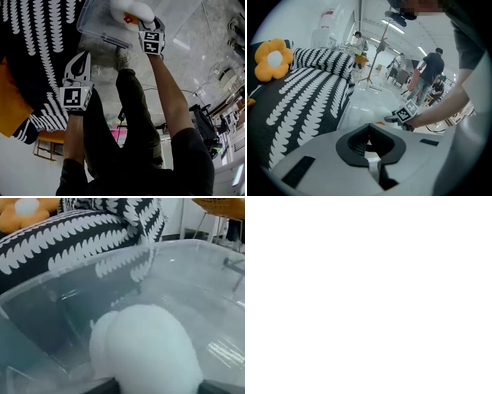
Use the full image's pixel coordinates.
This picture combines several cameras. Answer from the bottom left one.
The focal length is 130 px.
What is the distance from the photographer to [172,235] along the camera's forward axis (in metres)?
1.574

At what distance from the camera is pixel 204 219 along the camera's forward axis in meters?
1.257

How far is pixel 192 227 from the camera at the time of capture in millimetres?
1431

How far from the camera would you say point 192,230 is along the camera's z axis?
1.585 metres

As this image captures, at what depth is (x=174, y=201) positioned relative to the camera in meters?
1.306

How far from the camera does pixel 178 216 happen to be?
1.470m

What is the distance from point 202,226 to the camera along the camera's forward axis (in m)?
1.325
